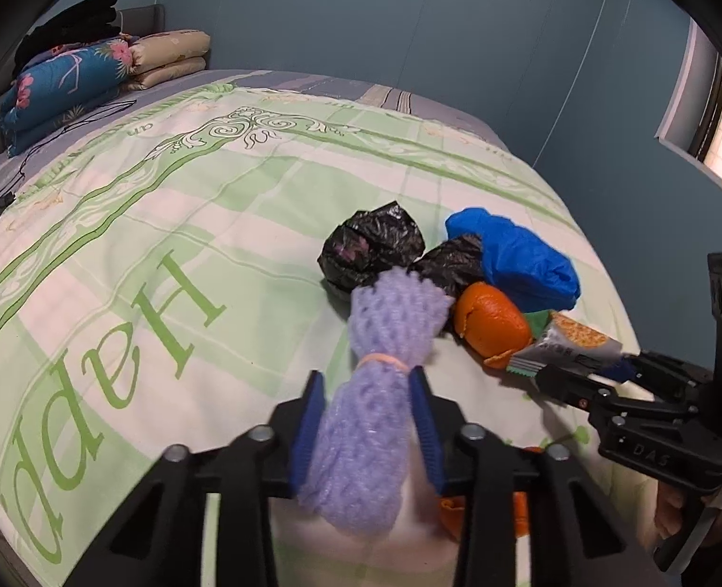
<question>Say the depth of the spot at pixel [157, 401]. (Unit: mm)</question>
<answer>roughly 116 millimetres</answer>
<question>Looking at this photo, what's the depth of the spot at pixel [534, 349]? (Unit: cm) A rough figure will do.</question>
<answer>roughly 15 centimetres</answer>
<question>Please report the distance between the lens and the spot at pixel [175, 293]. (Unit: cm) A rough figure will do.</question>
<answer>roughly 16 centimetres</answer>
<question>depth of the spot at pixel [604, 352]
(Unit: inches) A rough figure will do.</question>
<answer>roughly 5 inches</answer>
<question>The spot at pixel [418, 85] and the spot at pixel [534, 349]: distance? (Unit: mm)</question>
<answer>roughly 1566 millimetres</answer>
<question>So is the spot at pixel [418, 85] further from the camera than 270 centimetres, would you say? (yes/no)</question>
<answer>no</answer>
